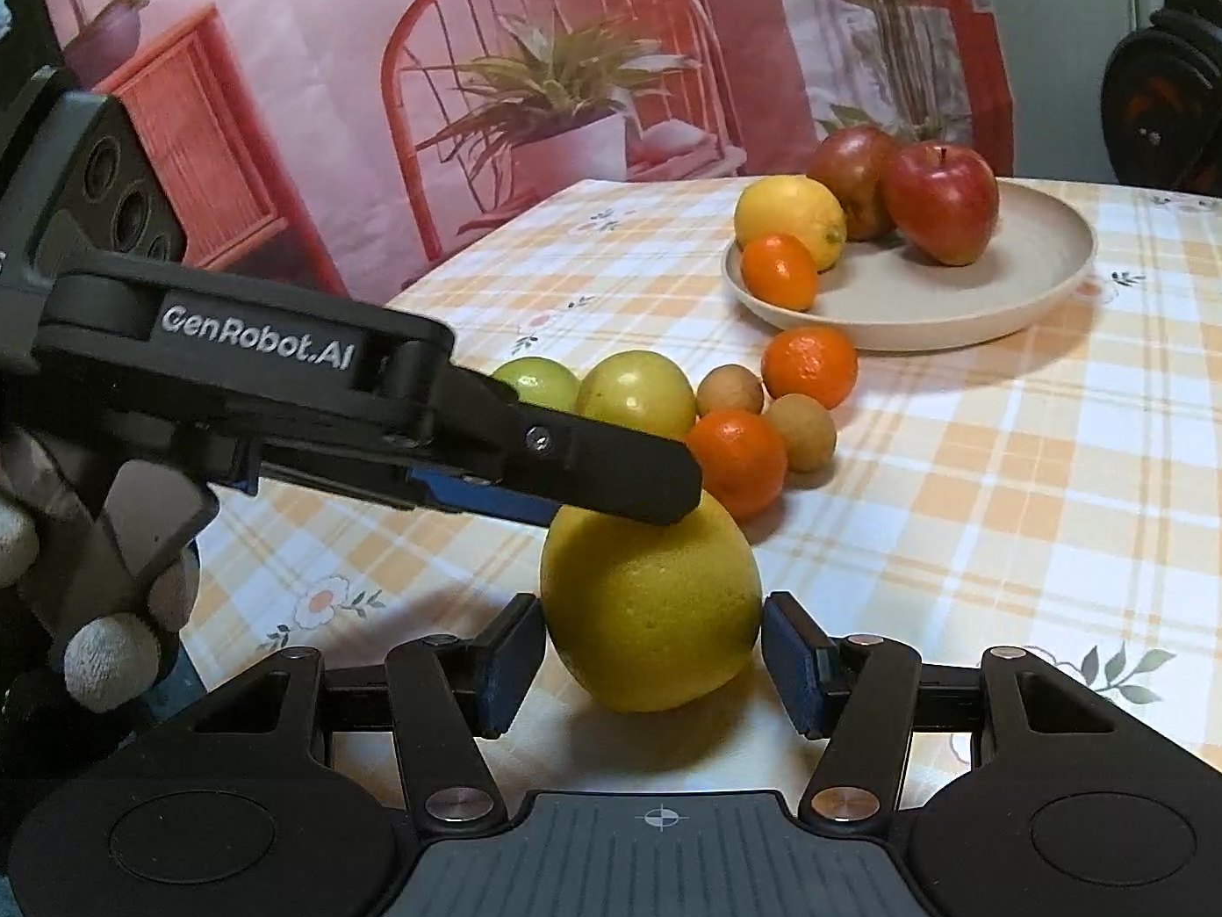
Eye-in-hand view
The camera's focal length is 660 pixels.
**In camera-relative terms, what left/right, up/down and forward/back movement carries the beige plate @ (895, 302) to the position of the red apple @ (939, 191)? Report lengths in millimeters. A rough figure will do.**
20 right; 52 up; 21 back

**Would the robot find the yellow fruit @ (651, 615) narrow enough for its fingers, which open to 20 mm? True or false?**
false

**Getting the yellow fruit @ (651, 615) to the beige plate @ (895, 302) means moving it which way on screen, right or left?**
right

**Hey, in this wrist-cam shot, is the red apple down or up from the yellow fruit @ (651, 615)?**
up

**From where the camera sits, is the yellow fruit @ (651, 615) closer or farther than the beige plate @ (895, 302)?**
closer

